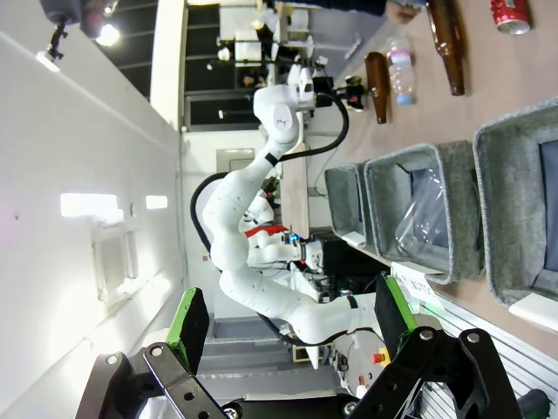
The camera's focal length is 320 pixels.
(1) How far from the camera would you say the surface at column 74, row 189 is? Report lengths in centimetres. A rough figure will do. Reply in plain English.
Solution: From the lens, the surface at column 74, row 189 is about 226 centimetres away.
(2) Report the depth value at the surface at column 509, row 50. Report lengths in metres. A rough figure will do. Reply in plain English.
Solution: The surface at column 509, row 50 has a depth from the camera of 0.29 metres.
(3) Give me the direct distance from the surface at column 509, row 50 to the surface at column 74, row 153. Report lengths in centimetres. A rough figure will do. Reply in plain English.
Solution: The estimated distance from the surface at column 74, row 153 to the surface at column 509, row 50 is 283 centimetres.
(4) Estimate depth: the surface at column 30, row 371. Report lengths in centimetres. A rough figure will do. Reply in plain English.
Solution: The surface at column 30, row 371 is at a depth of 138 centimetres.
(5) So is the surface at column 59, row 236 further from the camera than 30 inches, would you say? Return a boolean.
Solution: True
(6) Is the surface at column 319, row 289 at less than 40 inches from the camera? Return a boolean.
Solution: False
